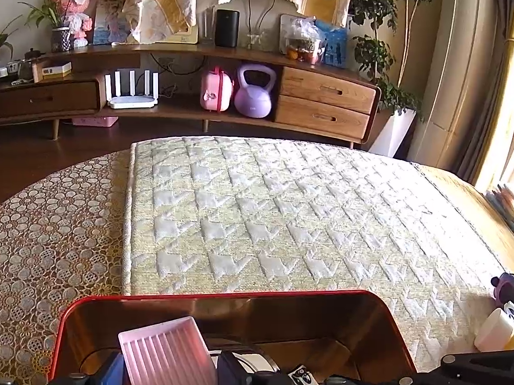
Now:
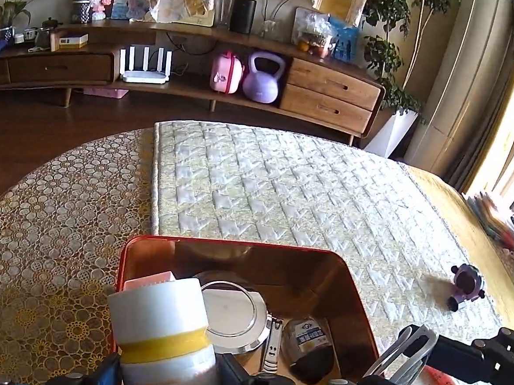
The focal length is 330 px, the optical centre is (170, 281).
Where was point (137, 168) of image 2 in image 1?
[108, 198]
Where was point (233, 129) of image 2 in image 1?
[223, 141]
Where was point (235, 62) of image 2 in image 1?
[224, 77]
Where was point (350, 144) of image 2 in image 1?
[354, 149]
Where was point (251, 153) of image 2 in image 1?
[246, 167]
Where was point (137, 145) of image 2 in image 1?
[109, 171]
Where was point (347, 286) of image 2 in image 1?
[390, 338]
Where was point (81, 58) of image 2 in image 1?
[66, 87]
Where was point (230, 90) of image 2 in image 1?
[221, 108]
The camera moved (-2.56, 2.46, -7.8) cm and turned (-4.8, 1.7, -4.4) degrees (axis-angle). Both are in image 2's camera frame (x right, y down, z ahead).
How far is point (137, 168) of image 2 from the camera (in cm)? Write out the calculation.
Same point in image 1: (108, 198)
Lens distortion: too large to triangulate
Estimated depth ~ 40.5 cm
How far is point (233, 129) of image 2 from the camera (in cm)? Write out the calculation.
Same point in image 1: (223, 141)
Lens distortion: too large to triangulate
Estimated depth ~ 46.3 cm
